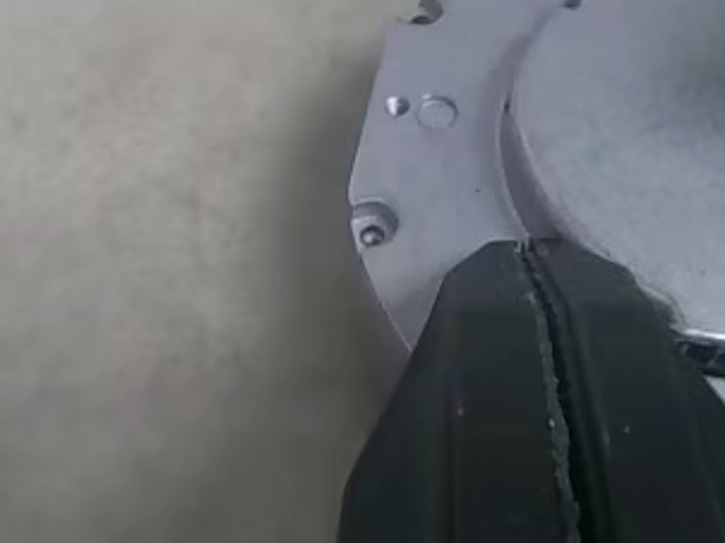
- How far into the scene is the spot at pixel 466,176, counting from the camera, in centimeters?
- ~11.6 centimeters.
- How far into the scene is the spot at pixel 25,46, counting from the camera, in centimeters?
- ~16.1 centimeters.
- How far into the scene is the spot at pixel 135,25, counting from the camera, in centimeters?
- ~16.6 centimeters.
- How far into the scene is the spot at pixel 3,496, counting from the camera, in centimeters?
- ~12.1 centimeters.
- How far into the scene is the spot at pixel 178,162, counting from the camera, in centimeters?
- ~15.0 centimeters.
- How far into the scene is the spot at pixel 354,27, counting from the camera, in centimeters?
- ~16.8 centimeters.
